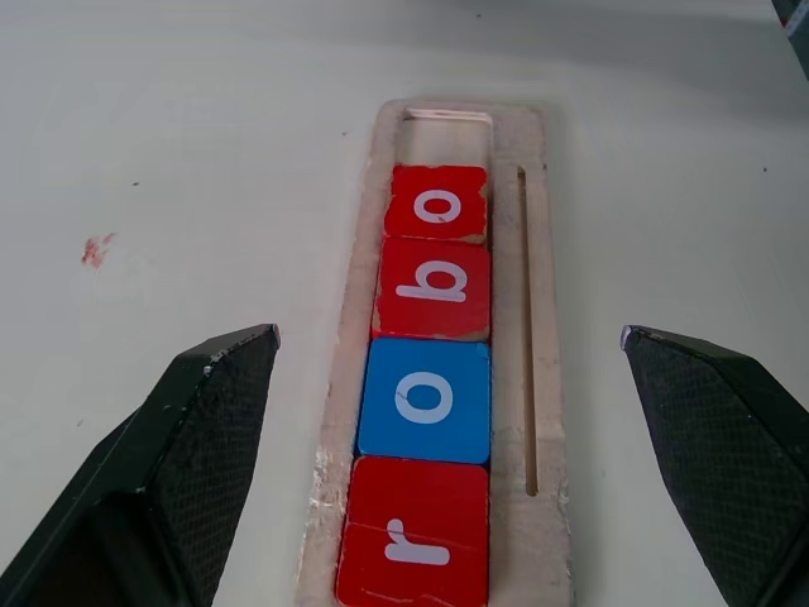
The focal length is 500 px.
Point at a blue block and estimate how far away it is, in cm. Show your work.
Pixel: (427, 388)
Endpoints: (364, 395), (490, 404)
Span in pixels = √((490 − 364)² + (404 − 395)²) = 126 px
Physical span ≈ 3.0 cm
Depth = focal length × physical span / span in pixels = 500 × 3.0 / 126 = 11.9 cm
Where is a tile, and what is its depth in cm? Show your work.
Pixel: (413, 549)
Endpoints: (344, 531), (487, 531)
Span in pixels = 487 − 344 = 143 px
Physical span ≈ 3.0 cm
Depth = focal length × physical span / span in pixels = 500 × 3.0 / 143 = 10.5 cm
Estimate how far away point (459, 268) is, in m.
0.138
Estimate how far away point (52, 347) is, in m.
0.140
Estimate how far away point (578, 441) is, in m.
0.128
